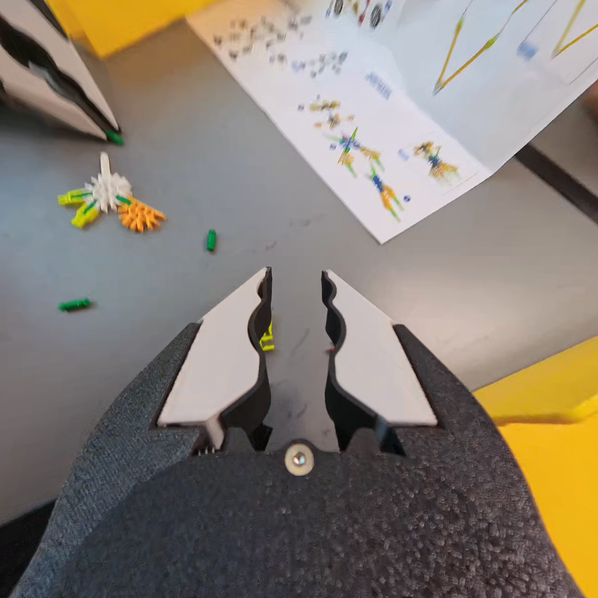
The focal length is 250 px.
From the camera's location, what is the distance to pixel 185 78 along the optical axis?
0.273 metres

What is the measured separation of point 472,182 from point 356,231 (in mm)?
134

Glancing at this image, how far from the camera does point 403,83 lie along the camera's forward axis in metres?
0.278

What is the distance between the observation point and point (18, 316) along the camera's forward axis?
18.3 centimetres

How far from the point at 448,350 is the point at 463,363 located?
0.046ft

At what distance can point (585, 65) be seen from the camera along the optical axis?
187mm

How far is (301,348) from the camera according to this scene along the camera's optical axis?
0.616 ft

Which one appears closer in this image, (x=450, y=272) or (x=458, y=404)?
(x=458, y=404)

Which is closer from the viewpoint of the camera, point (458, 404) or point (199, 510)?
point (199, 510)

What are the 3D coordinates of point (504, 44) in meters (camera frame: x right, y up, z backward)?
(0.172, 0.214, -0.211)

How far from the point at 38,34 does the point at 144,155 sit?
10.1cm

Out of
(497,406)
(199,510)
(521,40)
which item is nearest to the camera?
(199,510)

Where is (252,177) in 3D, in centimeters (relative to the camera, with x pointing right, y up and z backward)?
(-4.4, 11.4, -23.5)

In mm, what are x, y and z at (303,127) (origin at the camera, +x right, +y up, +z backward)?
(5, 177, -259)

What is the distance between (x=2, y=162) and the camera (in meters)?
0.225

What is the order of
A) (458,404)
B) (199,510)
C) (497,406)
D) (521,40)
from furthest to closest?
(521,40) > (497,406) > (458,404) > (199,510)

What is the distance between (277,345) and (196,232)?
11.9cm

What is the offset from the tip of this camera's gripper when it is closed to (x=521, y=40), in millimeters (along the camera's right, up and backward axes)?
(180, 194, -50)

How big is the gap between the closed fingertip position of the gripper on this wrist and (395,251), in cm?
11.0

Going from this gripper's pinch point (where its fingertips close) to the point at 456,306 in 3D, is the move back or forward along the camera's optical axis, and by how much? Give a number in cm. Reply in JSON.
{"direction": "forward", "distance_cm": 5.2}

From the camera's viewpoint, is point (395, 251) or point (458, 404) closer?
point (458, 404)

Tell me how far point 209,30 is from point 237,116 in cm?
14.7

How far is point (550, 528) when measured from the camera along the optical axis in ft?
0.518

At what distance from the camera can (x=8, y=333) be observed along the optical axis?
17.9 cm

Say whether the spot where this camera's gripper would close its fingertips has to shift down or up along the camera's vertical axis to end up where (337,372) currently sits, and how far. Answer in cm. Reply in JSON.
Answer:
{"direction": "down", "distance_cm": 3.7}

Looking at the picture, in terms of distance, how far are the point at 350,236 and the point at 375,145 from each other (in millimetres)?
112

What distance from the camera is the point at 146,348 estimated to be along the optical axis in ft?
0.594
